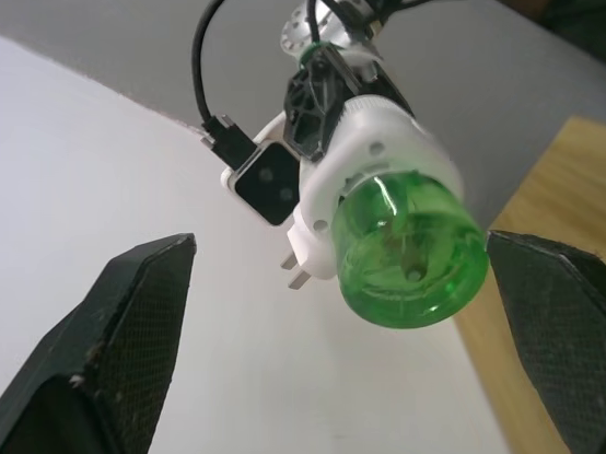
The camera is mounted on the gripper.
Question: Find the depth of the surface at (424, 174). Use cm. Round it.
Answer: Roughly 15cm.

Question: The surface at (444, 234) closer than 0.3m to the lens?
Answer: yes

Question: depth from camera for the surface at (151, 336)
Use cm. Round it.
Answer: Roughly 7cm.

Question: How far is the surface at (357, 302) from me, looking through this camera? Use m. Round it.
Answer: I'd estimate 0.14m.

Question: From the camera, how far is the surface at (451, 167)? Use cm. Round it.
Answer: About 16cm.

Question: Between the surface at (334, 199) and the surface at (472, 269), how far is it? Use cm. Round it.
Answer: approx 5cm

